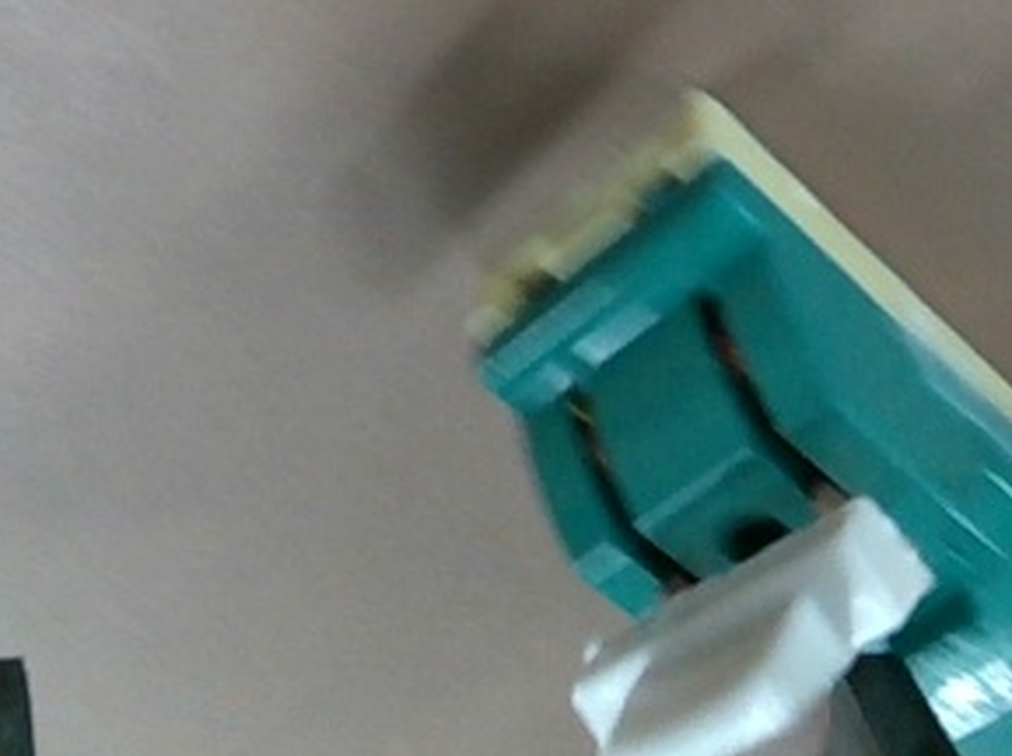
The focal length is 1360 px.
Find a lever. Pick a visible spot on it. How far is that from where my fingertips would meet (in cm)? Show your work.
Where the fingertips would meet: pixel (430, 677), depth ≈ 16.4 cm
Lever: pixel (761, 652), depth ≈ 14.2 cm
Forward = object depth - fingertip depth = 14.2 - 16.4 = -2.2 cm
Right of the fingertips ≈ 3.6 cm
Down from the fingertips ≈ -1.1 cm
Straight-line distance = sqrt(forward^2 + right^2 + down^2) = sqrt((-2.2)^2 + 3.6^2 + (-1.1)^2) = 4.4 cm
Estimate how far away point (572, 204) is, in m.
0.189
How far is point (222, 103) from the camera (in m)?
0.185
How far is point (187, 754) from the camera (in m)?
0.250
